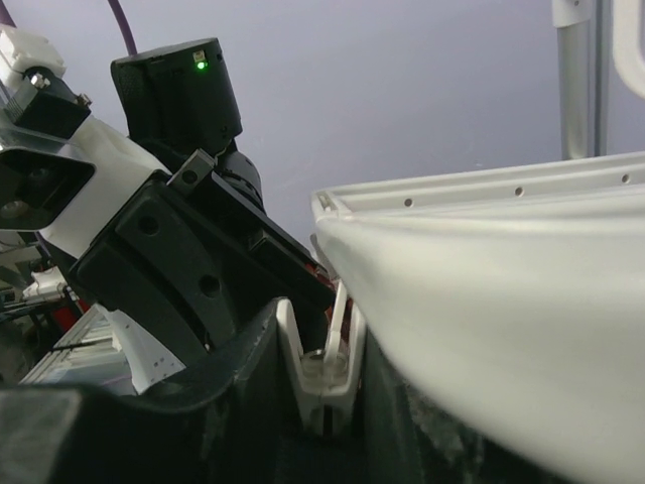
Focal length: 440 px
Q1. From the viewpoint of this shot, is the spot at <421, 357> under 0.04 m away? Reply YES or NO.
A1. NO

Q2. What's the z-distance of the spot at <467, 159> from the camera in metres?
A2. 0.798

Q3. Could you estimate how far the spot at <118, 283> is from the camera in metres?
A3. 0.178

